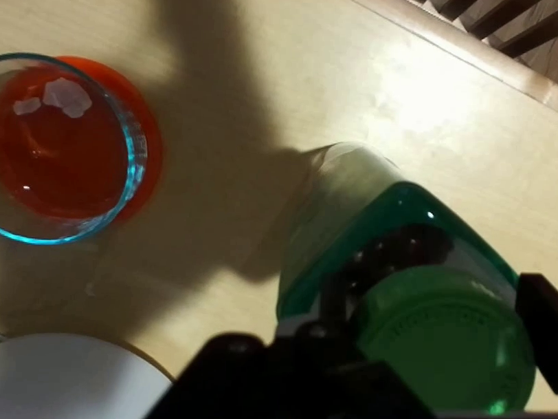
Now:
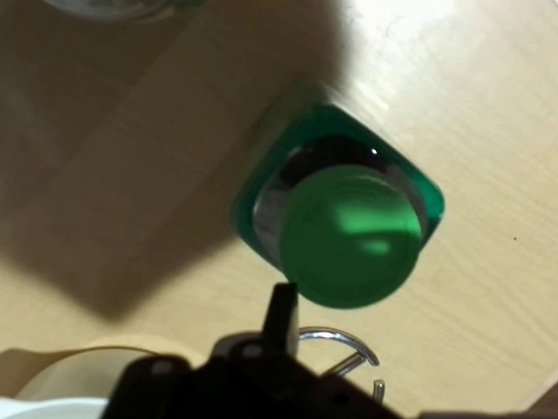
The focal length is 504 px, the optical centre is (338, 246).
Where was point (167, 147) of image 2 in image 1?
hidden
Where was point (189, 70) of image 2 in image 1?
hidden
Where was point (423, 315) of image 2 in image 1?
out of view
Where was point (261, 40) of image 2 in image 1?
hidden
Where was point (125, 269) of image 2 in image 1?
hidden
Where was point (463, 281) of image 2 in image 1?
out of view
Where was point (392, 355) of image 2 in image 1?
out of view
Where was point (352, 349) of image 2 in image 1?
out of view
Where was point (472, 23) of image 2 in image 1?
out of view
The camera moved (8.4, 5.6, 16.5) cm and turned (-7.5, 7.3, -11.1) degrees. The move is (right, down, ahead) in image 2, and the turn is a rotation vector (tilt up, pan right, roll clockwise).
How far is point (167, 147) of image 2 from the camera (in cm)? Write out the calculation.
Same point in image 1: hidden, so can't triangulate
Depth by eye ≈ 36.5 cm
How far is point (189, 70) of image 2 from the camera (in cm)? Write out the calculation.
Same point in image 1: hidden, so can't triangulate
Depth by eye ≈ 34.7 cm
